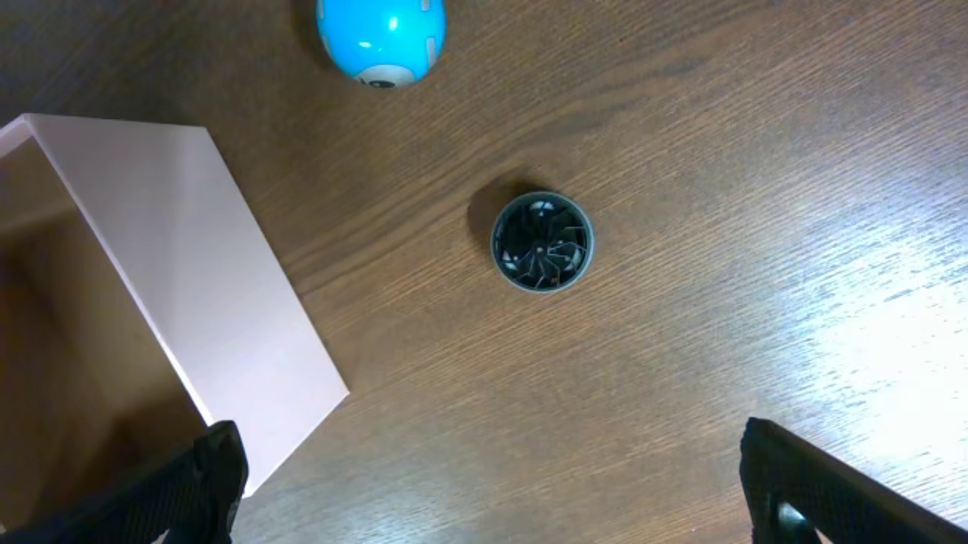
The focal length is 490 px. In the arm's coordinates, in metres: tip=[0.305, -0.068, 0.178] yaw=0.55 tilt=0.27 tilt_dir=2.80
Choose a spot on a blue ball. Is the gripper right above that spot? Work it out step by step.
Blue ball: at (381, 35)
Going straight down, the gripper lands at: (537, 270)
Offset right in the image: about -0.067 m
Offset up in the image: about 0.109 m
Image right, in the arm's axes = (cos(yaw), sin(yaw)) = (cos(0.55), sin(0.55)) = (0.853, 0.523)
Image up, in the arm's axes = (-sin(yaw), cos(yaw)) = (-0.523, 0.853)
Move = offset right * image right + offset up * image up = -0.067 * (0.853, 0.523) + 0.109 * (-0.523, 0.853) = (-0.114, 0.058) m
Goal = tip + move = (0.305, -0.068) + (-0.114, 0.058) = (0.191, -0.010) m
Distance to move = sqrt((-0.114)^2 + 0.058^2) = 0.128 m
Lined up (within 0.02 m)? 0.128 >= 0.02, so no
